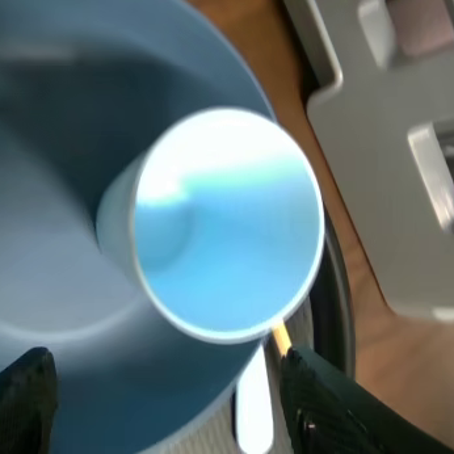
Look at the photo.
the cup at 211,210 offset from the jaw tips along pointing direction (millimeters): 120
the cup at 211,210 L-R distance from jaws (millimeters; count right as positive): +21
